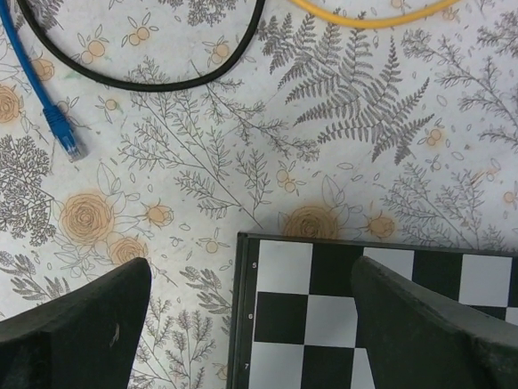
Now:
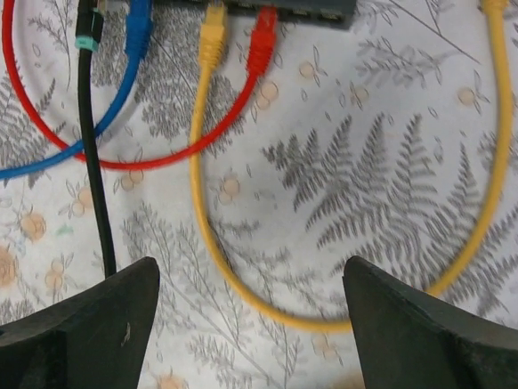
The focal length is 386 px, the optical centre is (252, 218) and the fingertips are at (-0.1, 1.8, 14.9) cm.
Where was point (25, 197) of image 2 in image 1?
[36, 43]
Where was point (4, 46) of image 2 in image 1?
out of view
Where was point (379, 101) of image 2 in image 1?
out of view
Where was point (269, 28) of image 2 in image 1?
out of view
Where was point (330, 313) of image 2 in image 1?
[292, 154]
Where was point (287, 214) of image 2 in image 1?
[264, 75]
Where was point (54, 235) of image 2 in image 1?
[62, 79]
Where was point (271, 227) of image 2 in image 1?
[251, 85]
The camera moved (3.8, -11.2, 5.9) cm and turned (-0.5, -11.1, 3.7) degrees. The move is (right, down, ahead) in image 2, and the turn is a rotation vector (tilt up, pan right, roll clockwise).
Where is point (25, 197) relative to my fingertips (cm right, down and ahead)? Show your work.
Same point in image 1: (36, 43)
Lens distortion: small
Corrected for the turn = (36, 43) rotated by (0.5, 11.1, -3.7) degrees = (115, 65)
Parallax in y = 65 - 197 = -132 px
Pixels from centre = 65 - 218 = -153 px
Depth = (focal length * move down - pixels from centre * move ahead) / parallax = (386 * (-11.2) - (-153) * 5.9) / (-132) = (-4323.2 - (-902.7)) / (-132) = -3420.5 / (-132) = 25.9 cm
Right of the camera ≈ -15.4 cm
Down from the camera ≈ -1.4 cm
From the fingertips = (right, down, depth) - fingertips = (-15.4, -1.4, 25.9) - (-0.1, 1.8, 14.9) = (-15.3, -3.2, 11.0) cm
Between the fingers? no
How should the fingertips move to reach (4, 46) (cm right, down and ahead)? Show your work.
Same point in image 1: out of view, so can't triangulate
Depth ≈ 23.2 cm
Right of the camera ≈ -15.2 cm
Down from the camera ≈ -10.4 cm
From the fingertips = (right, down, depth) - fingertips = (-15.2, -10.4, 23.2) - (-0.1, 1.8, 14.9) = (-15.1, -12.2, 8.3) cm
Between the fingers? no
